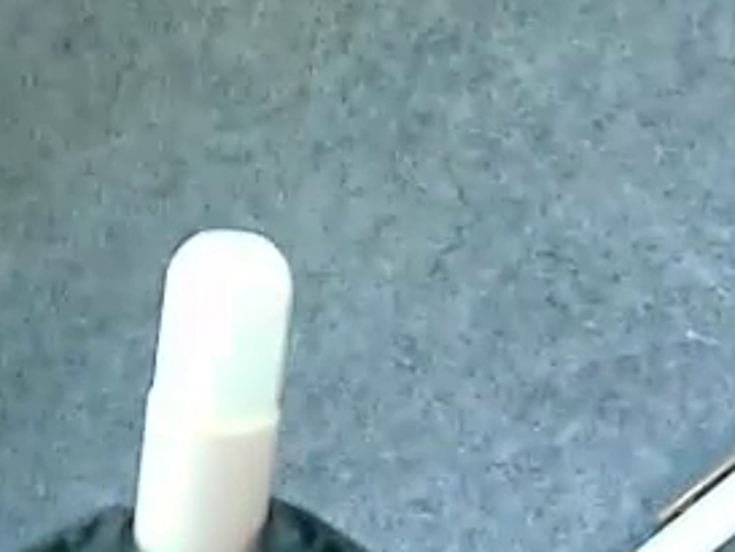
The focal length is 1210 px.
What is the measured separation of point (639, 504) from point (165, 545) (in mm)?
199

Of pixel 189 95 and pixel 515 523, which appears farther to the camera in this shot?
pixel 189 95

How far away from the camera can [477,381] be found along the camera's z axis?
316 mm

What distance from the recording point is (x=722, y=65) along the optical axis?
300mm

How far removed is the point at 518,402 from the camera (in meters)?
0.311

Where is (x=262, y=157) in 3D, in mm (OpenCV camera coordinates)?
(-30, -34, 349)

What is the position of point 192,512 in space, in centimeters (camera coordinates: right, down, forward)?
(-1.7, 2.3, 11.7)

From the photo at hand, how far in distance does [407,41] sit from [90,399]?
0.143 metres

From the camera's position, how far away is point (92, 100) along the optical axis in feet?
1.233

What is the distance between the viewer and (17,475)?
14.68 inches

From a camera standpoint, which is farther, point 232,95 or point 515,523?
point 232,95

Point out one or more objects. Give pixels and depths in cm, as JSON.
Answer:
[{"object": "pale pen", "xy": [211, 445], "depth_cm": 11.4}]

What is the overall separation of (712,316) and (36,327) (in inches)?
7.97

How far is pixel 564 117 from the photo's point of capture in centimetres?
31.4

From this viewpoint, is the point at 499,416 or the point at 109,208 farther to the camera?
the point at 109,208

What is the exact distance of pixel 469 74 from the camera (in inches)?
12.84

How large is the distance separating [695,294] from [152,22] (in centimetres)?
18.1

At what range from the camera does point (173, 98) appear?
1.192ft
